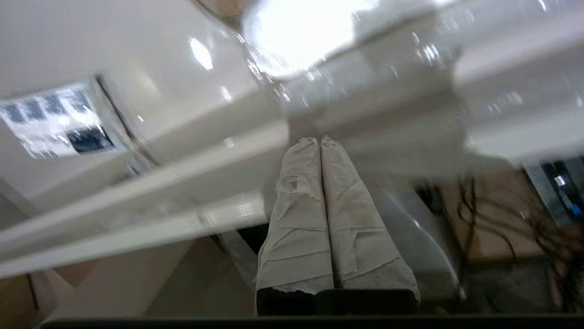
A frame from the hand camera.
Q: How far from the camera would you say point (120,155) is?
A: Roughly 18 in
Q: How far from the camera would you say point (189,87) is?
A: Roughly 15 in
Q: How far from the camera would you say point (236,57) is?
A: Roughly 13 in
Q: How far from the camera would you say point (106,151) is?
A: Roughly 18 in
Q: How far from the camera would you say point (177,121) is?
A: Roughly 16 in
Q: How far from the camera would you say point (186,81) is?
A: Roughly 14 in
